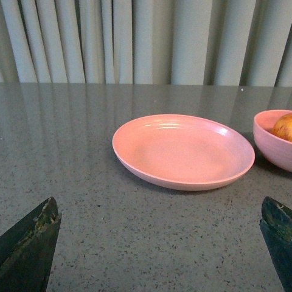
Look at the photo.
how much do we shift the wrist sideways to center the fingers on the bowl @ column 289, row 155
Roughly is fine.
179mm to the right
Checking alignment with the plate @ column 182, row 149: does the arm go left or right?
right
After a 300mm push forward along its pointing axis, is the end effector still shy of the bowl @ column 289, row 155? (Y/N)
N
